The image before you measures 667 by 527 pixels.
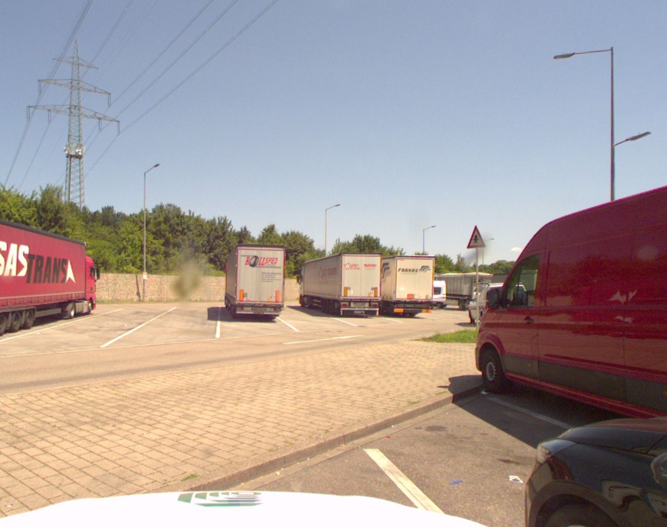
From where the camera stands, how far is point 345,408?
6679mm

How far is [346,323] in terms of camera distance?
28.4 meters

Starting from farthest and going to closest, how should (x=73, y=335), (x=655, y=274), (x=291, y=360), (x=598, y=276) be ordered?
(x=73, y=335) → (x=291, y=360) → (x=598, y=276) → (x=655, y=274)

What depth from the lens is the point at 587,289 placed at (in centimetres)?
658

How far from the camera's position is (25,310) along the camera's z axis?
58.4ft

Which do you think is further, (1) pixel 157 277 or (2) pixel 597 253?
(1) pixel 157 277

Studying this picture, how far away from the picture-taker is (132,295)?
147ft

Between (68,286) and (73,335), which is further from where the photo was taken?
(68,286)

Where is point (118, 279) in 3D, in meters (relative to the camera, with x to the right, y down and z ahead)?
(-19.73, 1.32, 43.88)

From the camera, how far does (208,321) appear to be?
85.8 ft

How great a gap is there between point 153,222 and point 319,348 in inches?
1749

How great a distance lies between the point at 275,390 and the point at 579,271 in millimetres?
4063

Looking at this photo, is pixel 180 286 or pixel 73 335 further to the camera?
pixel 180 286

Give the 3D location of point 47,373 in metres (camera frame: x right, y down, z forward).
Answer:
(-5.52, 2.07, 8.88)

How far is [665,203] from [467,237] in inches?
520

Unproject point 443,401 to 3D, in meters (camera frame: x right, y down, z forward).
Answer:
(1.42, 1.91, 7.66)

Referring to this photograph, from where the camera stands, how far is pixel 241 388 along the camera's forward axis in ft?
25.0

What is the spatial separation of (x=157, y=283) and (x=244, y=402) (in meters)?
44.1

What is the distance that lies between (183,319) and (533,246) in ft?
71.5

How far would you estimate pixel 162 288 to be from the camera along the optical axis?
48.0 metres

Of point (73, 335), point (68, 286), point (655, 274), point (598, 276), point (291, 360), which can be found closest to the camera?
point (655, 274)

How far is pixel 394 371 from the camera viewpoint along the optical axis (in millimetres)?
9821

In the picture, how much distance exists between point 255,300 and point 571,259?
2073 cm
